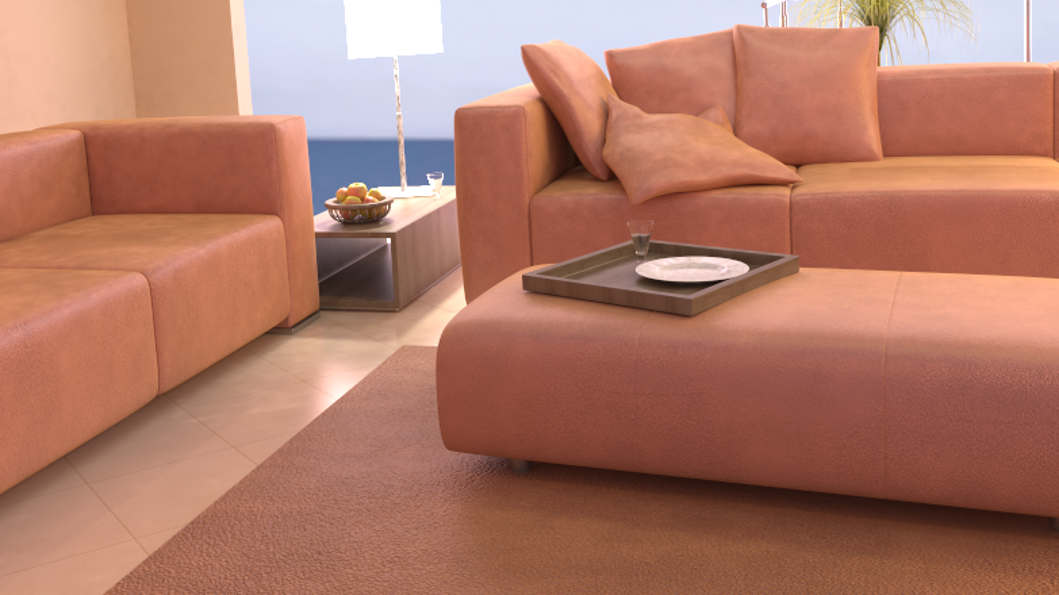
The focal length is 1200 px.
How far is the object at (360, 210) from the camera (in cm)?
406.8
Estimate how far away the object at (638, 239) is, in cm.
278.0
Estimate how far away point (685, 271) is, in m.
2.595
